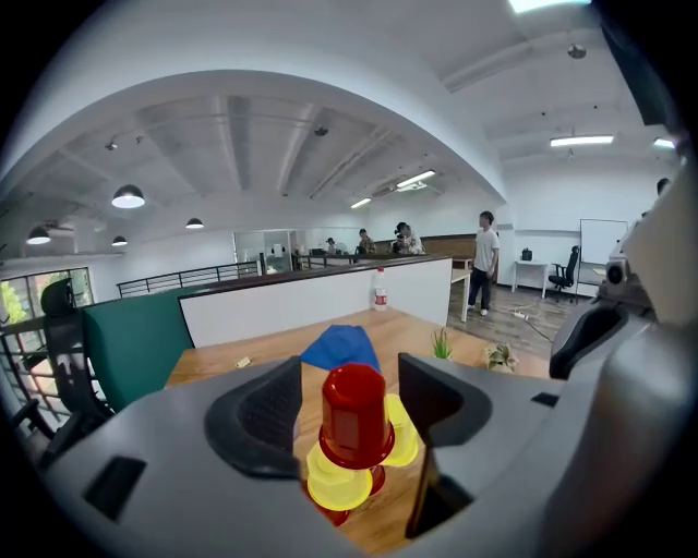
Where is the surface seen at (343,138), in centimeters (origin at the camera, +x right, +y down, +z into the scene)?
(-12.4, -285.8, 276.1)

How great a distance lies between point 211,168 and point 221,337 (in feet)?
15.243

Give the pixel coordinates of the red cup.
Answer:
(353, 415)

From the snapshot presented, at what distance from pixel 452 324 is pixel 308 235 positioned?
481.6 cm

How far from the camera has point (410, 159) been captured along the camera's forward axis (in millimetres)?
3366

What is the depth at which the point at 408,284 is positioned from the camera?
40.84 inches

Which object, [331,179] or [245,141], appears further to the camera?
[331,179]

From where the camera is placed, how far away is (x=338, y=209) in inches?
224.07

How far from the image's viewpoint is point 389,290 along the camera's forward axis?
0.951 metres

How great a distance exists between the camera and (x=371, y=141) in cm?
273.3

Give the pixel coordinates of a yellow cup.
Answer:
(338,484)

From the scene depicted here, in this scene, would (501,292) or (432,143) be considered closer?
(432,143)

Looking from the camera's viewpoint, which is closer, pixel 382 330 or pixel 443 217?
pixel 382 330

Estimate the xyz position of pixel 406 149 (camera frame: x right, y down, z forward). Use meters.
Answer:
(1.265, -2.873, 3.000)

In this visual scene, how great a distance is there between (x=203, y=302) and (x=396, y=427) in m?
0.702

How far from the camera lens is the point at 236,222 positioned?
4419mm

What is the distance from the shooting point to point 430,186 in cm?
395.2

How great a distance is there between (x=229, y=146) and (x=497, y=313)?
5973 millimetres

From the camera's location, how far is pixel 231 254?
14.867 ft
